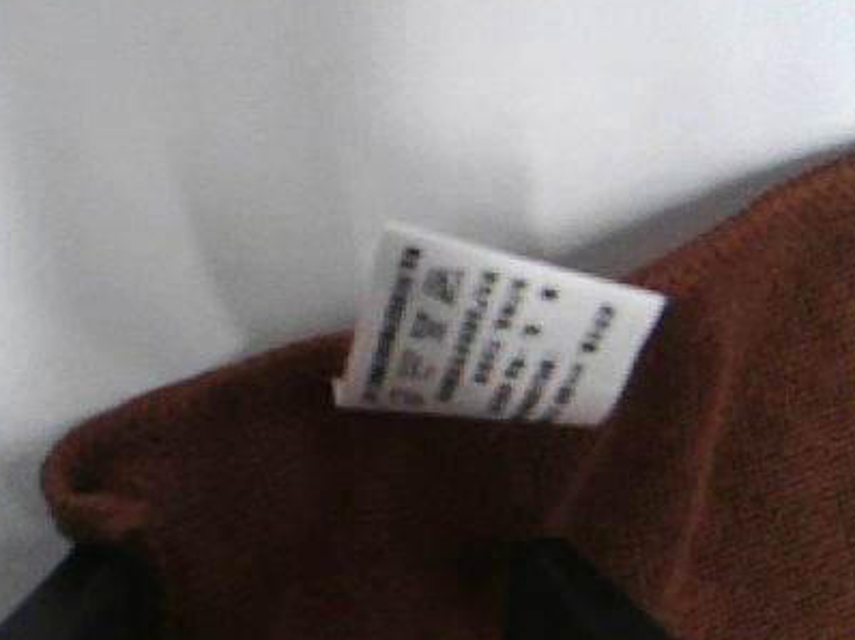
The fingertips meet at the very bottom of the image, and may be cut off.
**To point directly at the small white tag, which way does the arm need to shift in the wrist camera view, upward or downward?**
up

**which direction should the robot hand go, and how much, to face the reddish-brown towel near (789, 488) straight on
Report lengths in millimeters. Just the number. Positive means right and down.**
[61, -7]

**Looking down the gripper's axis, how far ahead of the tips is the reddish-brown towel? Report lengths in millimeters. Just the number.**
18

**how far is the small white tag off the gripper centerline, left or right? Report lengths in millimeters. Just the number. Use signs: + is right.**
17

